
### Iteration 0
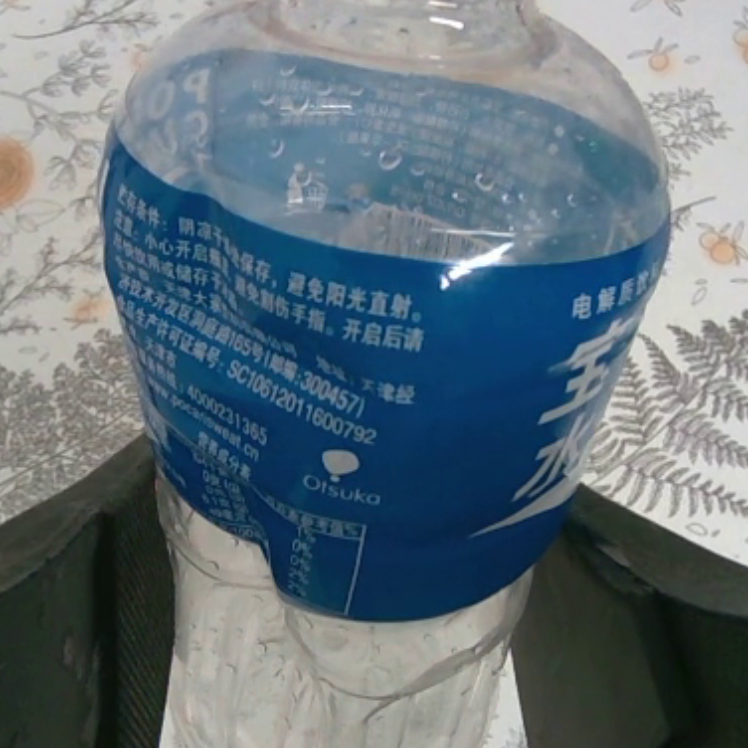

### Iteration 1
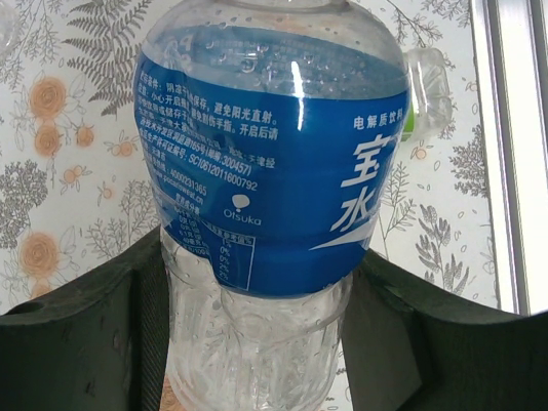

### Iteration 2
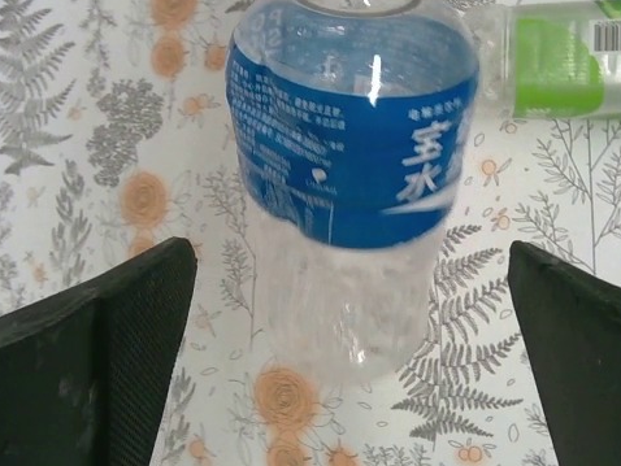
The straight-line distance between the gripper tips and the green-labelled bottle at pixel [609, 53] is 17.3 centimeters.
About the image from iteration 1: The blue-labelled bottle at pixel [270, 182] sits 8.0 centimeters from the gripper's fingertips.
